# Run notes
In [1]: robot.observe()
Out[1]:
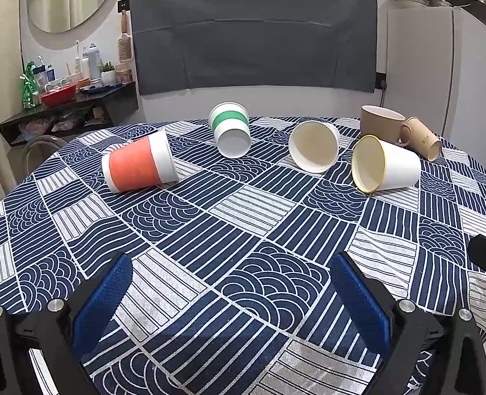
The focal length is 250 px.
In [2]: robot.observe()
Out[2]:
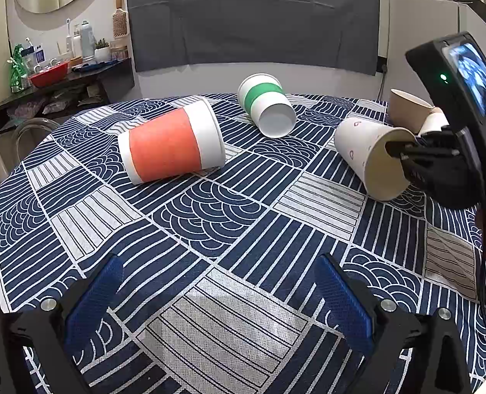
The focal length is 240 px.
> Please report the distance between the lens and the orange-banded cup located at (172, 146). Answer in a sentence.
That's 19.4 cm.
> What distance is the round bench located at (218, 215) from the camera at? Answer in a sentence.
The depth is 19.3 cm.
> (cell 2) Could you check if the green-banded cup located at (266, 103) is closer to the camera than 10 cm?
No.
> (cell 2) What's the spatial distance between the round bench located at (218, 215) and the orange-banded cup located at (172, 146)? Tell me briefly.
Straight line: 7.1 cm.
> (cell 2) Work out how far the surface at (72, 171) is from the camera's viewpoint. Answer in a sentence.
It's roughly 23.6 cm from the lens.
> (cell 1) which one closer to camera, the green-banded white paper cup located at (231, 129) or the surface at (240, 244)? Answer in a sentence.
Pretty sure it's the surface at (240, 244).
